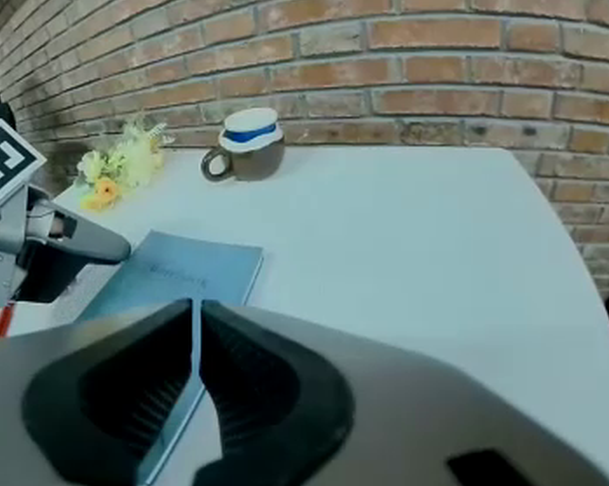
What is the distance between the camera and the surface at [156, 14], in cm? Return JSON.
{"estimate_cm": 36.0}
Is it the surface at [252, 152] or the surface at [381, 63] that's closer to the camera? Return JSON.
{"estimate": "surface at [252, 152]"}
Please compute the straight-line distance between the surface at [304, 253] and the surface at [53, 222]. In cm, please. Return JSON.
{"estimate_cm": 24.3}
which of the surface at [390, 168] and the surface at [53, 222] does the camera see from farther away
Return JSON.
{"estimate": "surface at [390, 168]"}
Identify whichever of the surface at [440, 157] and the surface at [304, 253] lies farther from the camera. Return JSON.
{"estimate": "surface at [440, 157]"}
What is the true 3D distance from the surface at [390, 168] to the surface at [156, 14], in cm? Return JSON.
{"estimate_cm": 55.4}
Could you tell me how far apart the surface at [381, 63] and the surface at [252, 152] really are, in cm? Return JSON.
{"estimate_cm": 29.5}
